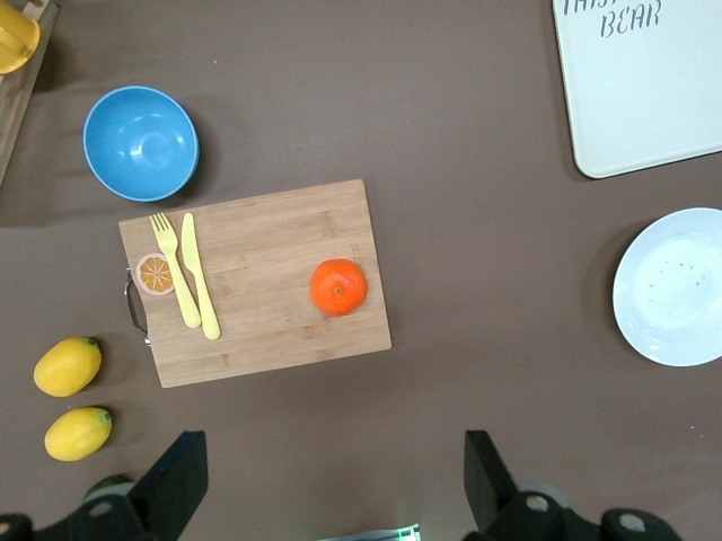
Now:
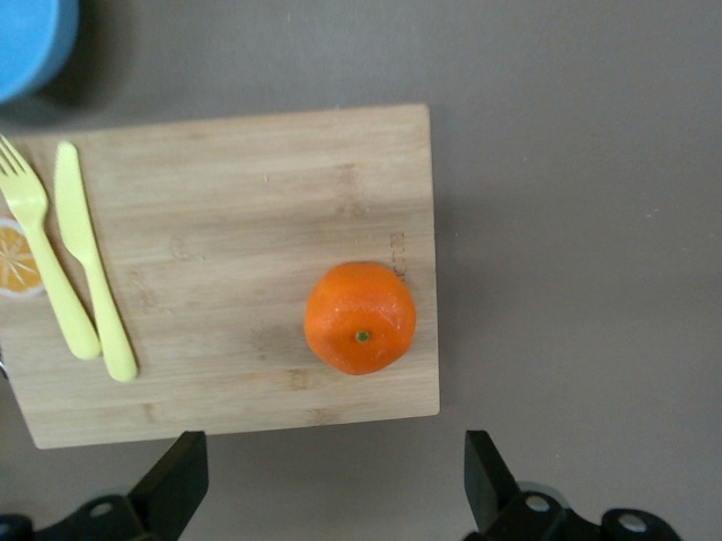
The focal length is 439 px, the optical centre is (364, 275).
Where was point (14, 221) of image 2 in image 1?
[161, 254]
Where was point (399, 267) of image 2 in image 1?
[358, 262]
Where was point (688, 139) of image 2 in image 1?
[501, 182]
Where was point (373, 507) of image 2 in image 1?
[361, 418]
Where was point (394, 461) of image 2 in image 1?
[370, 384]
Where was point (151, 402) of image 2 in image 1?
[227, 353]
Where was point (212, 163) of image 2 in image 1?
[258, 217]
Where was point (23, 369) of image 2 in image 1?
[158, 337]
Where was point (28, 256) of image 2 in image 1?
[166, 272]
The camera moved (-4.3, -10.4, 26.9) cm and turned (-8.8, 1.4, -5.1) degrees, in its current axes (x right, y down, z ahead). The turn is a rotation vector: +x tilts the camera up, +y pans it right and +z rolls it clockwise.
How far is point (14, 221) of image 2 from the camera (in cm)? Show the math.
Same point in image 1: (161, 254)
Lens distortion: small
With the camera's turn undone = (161, 254) rotated by (8.8, -1.4, 5.1) degrees = (149, 166)
Shift in x = 149 − 14 = 135 px
Pixels from centre = 149 − 364 = -215 px
Depth = (focal length × move right − pixels from centre × move ahead) / shift = (439 × (-4.3) − (-215) × 26.9) / 135 = (-1887.7 − (-5783.5)) / 135 = 3895.8 / 135 = 28.9 cm
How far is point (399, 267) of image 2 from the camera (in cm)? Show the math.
Same point in image 1: (358, 262)
Lens distortion: small
With the camera's turn undone = (358, 262) rotated by (8.8, -1.4, 5.1) degrees = (351, 193)
Shift in y = 193 − 267 = -74 px
Pixels from centre = 193 − 275 = -82 px
Depth = (focal length × move down − pixels from centre × move ahead) / shift = (439 × (-10.4) − (-82) × 26.9) / (-74) = (-4565.6 − (-2205.8)) / (-74) = -2359.8 / (-74) = 31.9 cm
